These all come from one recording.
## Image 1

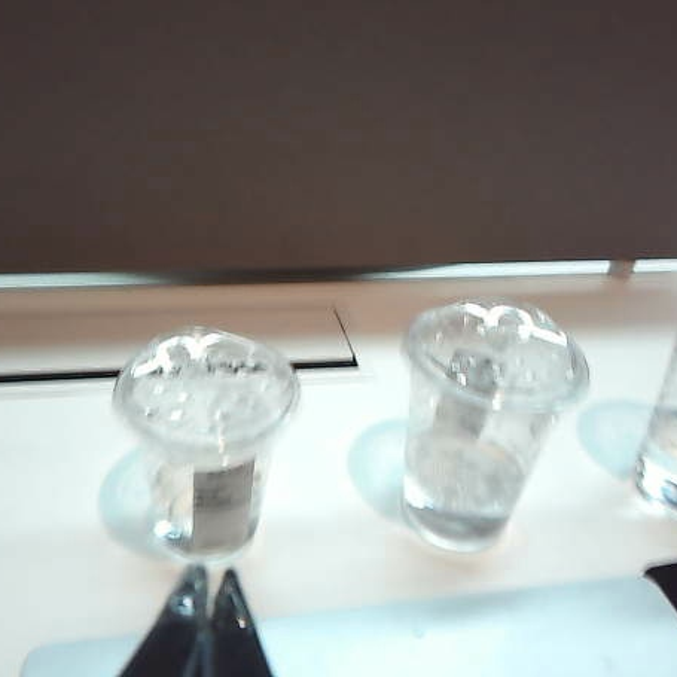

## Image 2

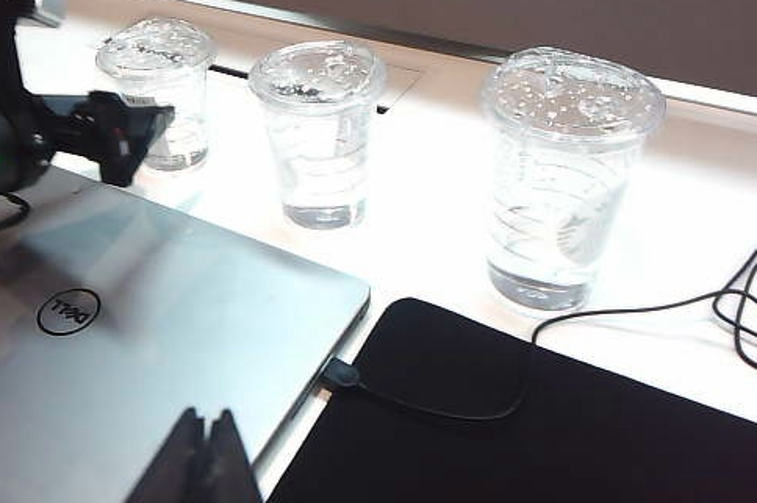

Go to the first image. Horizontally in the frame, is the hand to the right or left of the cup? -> Right
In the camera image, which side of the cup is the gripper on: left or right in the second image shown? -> Left
